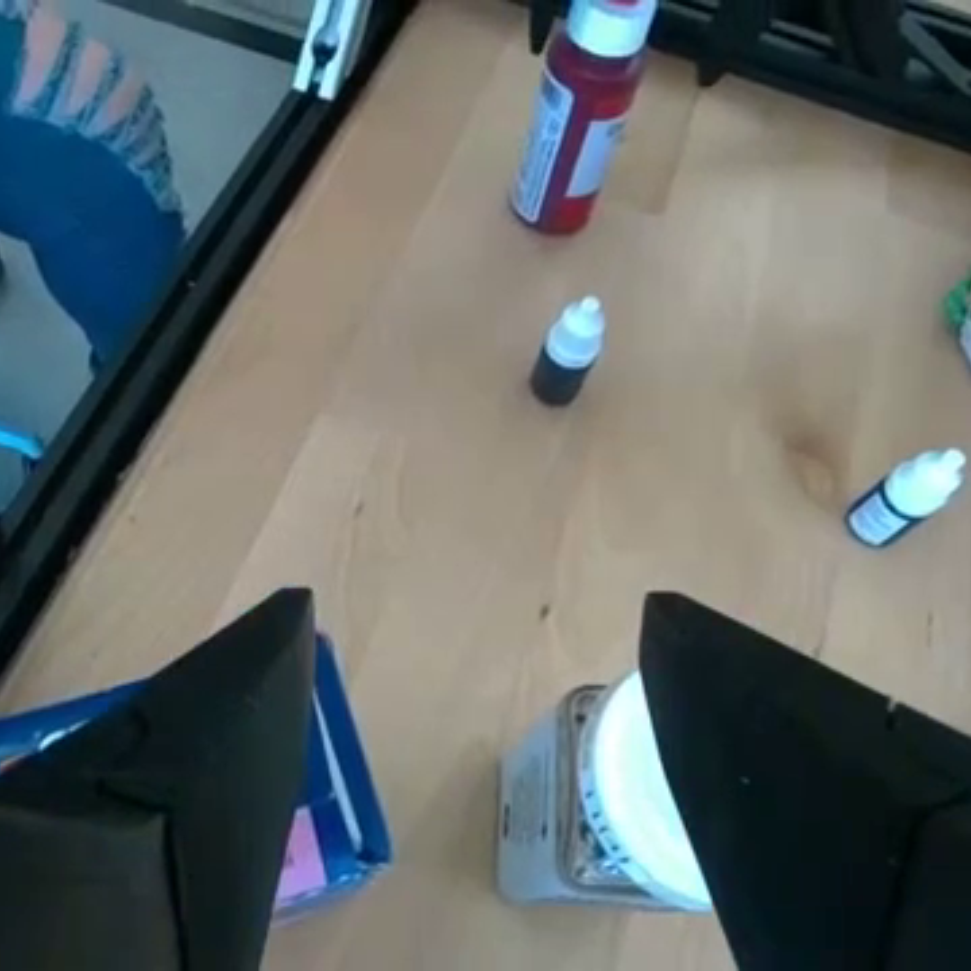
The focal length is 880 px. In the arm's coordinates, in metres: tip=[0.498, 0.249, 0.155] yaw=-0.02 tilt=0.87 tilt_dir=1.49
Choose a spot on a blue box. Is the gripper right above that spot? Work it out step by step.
Blue box: at (333, 780)
Spot straight below the gripper: (402, 824)
Offset right in the image ≈ -0.019 m
Offset up in the image ≈ -0.011 m (measured in the arm's xy plane; from this camera angle, the point appears above the landing spot)
Image right, in the arm's axes = (cos(yaw), sin(yaw)) = (cos(-0.02), sin(-0.02)) = (1.000, -0.020)
Image up, in the arm's axes = (-sin(yaw), cos(yaw)) = (0.020, 1.000)
Move = offset right × image right + offset up × image up = -0.019 × (1.000, -0.020) + (-0.011) × (0.020, 1.000) = (-0.019, -0.011) m
New position = tip + move = (0.498, 0.249) + (-0.019, -0.011) = (0.479, 0.238) m
Length of the move = √((-0.019)² + (-0.011)²) = 0.022 m
Lined up (within 0.02 m)? 0.022 ≥ 0.02, so no
